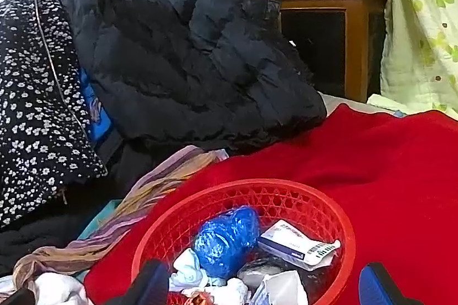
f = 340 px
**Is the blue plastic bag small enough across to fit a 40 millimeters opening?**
No

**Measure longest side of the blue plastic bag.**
96 millimeters

